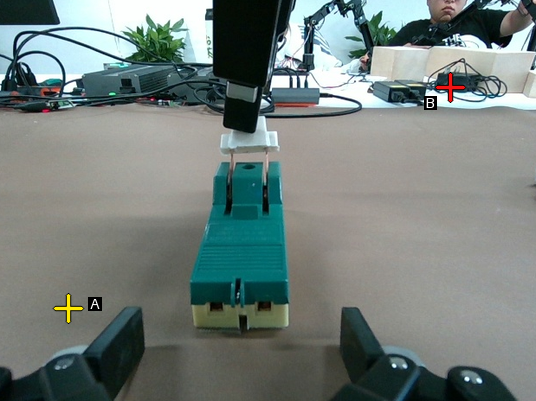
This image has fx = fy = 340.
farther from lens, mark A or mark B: Mark B.
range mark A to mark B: 91.4cm.
